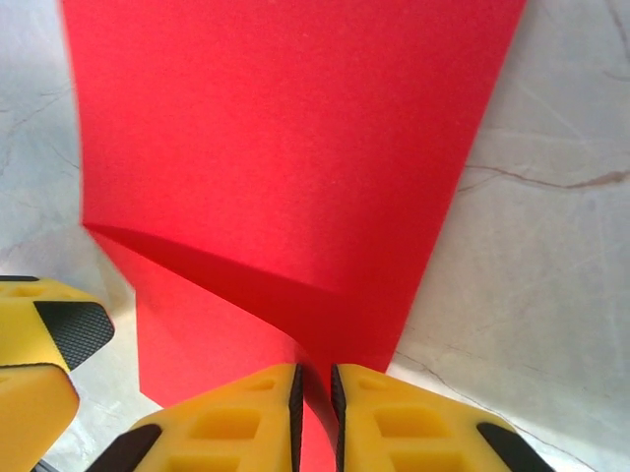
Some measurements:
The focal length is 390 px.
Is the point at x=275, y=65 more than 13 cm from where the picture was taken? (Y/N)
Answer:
N.
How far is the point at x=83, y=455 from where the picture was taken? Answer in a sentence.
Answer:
Seen from the camera, the point at x=83, y=455 lies at a depth of 23.8 cm.
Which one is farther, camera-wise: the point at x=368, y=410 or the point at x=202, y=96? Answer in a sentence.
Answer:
For the point at x=368, y=410 versus the point at x=202, y=96, the deeper object is the point at x=202, y=96.
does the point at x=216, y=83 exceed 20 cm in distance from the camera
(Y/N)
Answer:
N.
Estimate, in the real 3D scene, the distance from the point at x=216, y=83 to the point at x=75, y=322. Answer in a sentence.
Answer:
The distance from the point at x=216, y=83 to the point at x=75, y=322 is 10.0 cm.
